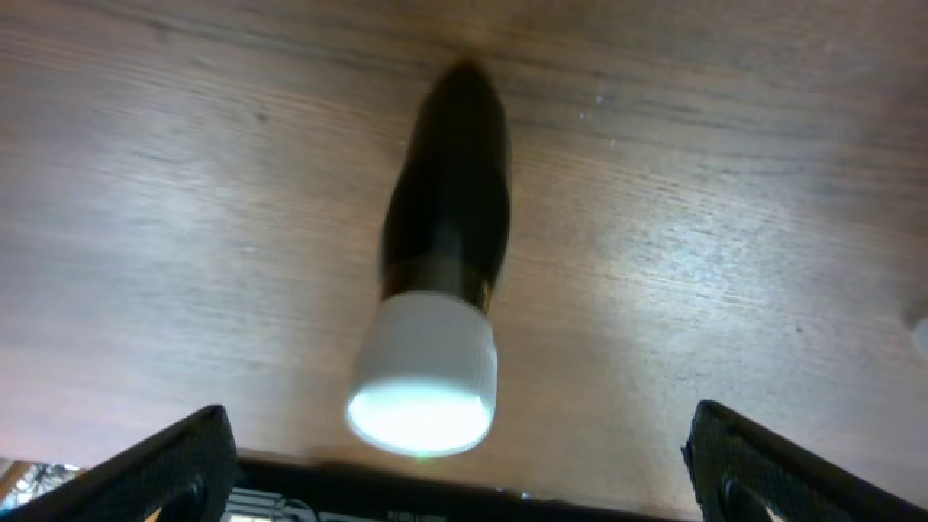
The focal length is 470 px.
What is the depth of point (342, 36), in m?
0.15
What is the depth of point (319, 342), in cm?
26.0
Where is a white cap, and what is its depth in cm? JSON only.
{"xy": [421, 408], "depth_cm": 8.9}
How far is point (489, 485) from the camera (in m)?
0.36
